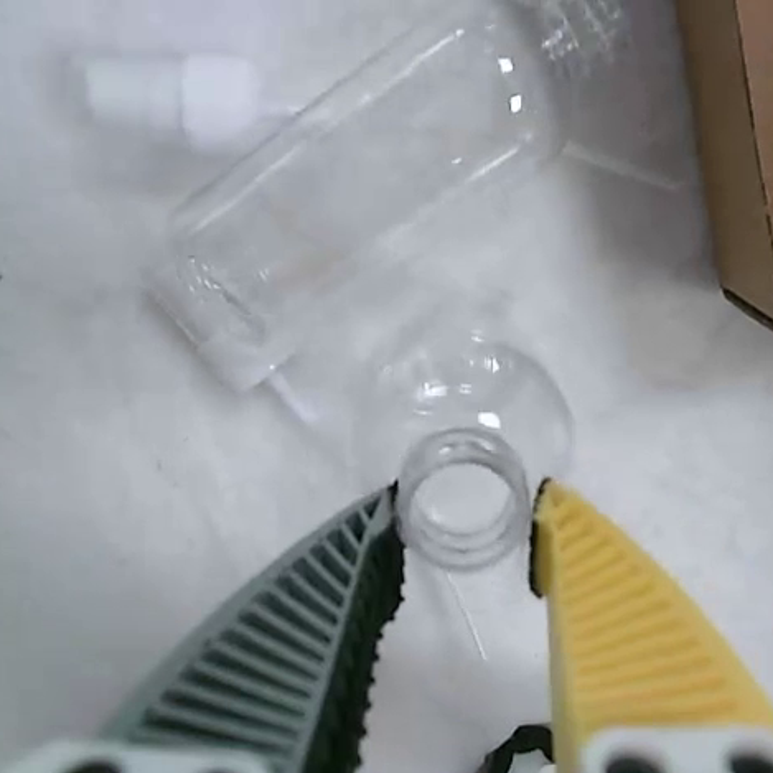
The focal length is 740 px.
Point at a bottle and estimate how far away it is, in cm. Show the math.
Location: (459, 107)
Edge pixels: (336, 86), (430, 206)
Span in pixels = sqrt((430 - 336)^2 + (206 - 86)^2) = 152 px
Actual span ≈ 3.6 cm
Depth = focal length * actual span / span in pixels = 740 * 3.6 / 152 = 17.5 cm
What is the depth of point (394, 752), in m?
0.253
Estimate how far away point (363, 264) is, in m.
0.197
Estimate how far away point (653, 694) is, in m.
0.086
